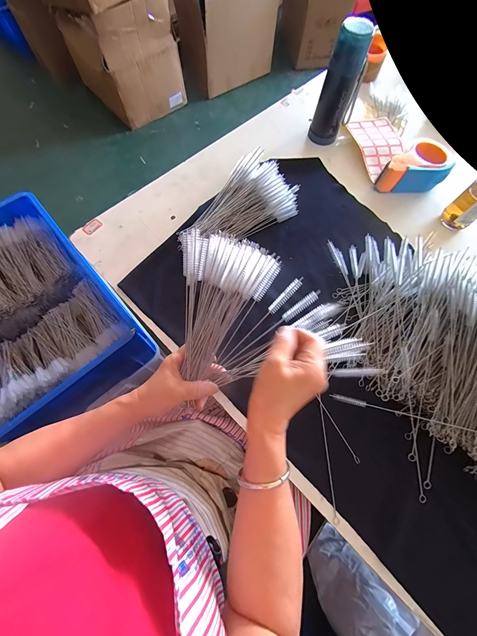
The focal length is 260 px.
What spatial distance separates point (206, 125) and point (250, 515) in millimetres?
1940

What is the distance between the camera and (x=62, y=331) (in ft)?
2.451

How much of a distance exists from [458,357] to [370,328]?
127mm

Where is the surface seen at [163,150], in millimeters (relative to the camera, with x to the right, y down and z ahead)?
(-436, -974, 1544)

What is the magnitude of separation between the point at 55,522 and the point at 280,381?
0.215m

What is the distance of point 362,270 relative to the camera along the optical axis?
0.492 metres

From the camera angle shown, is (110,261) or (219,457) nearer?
(219,457)

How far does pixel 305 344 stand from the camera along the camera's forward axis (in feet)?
0.952

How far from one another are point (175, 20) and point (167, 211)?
1.744 metres

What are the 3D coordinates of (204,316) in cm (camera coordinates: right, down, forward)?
(-4.6, -0.2, 35.7)

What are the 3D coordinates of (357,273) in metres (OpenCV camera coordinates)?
(0.222, -0.084, 0.495)

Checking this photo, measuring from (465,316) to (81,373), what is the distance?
2.498 ft

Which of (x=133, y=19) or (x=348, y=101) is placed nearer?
(x=348, y=101)

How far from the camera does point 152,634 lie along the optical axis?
17.8 centimetres

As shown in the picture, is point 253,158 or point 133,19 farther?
point 133,19

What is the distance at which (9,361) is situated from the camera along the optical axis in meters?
0.704

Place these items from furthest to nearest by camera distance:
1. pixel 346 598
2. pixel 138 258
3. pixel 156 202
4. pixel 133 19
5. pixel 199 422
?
pixel 133 19
pixel 346 598
pixel 156 202
pixel 138 258
pixel 199 422

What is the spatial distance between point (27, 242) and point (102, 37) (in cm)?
110.0

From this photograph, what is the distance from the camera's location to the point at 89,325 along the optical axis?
77.4 centimetres

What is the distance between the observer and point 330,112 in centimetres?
58.1

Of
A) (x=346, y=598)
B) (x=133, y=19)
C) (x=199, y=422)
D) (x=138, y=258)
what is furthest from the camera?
(x=133, y=19)

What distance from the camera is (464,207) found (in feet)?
1.816

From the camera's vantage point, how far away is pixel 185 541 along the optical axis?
26.4 centimetres
